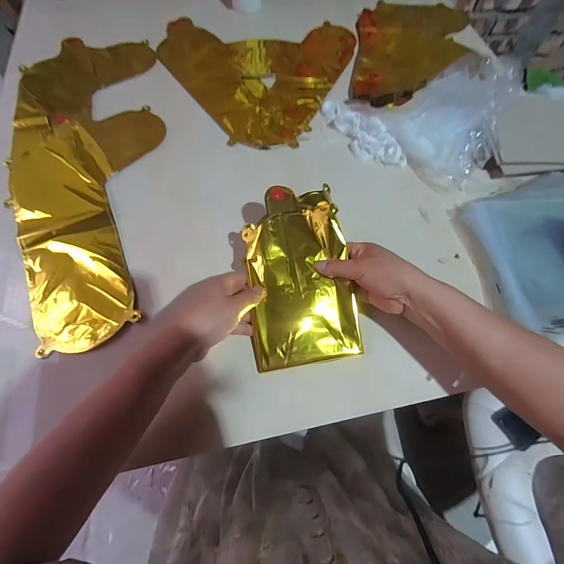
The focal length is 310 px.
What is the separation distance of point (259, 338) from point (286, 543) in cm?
19.6

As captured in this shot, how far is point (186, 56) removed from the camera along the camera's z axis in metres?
0.624

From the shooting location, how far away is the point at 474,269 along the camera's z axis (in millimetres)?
440

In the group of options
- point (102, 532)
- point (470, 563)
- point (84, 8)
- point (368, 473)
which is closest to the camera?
point (470, 563)

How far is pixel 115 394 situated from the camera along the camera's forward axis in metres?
0.265

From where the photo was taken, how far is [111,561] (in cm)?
91.6

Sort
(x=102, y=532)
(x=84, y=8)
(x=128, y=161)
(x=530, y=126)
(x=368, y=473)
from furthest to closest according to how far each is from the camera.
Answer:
(x=102, y=532)
(x=84, y=8)
(x=530, y=126)
(x=128, y=161)
(x=368, y=473)

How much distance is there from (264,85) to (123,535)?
1290 millimetres

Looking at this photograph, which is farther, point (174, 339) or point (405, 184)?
point (405, 184)

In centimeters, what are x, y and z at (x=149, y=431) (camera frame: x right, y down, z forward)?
(-13.4, 15.0, 31.0)

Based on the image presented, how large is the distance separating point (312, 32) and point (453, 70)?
1.064 ft

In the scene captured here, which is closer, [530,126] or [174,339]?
[174,339]

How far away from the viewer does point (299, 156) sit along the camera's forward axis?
0.529 meters

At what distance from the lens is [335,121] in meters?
0.555

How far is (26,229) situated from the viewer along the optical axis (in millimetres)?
428

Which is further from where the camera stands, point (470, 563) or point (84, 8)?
point (84, 8)

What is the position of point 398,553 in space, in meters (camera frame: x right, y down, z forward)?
(0.097, 0.226, 0.257)

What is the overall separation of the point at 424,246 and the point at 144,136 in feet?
1.615

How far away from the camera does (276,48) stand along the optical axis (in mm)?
658

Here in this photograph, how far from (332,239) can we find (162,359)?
9.33 inches

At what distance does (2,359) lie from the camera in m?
0.428

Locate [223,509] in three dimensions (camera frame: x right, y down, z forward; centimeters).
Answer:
(-7.4, 28.6, 38.8)

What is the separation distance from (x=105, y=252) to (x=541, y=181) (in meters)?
0.693
